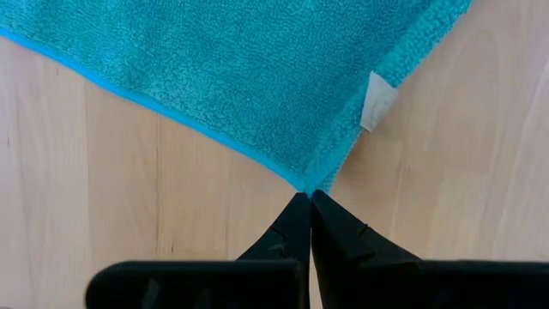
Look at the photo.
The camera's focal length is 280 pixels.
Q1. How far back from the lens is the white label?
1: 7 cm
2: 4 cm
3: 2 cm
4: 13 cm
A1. 4

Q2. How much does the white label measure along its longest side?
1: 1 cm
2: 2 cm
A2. 2

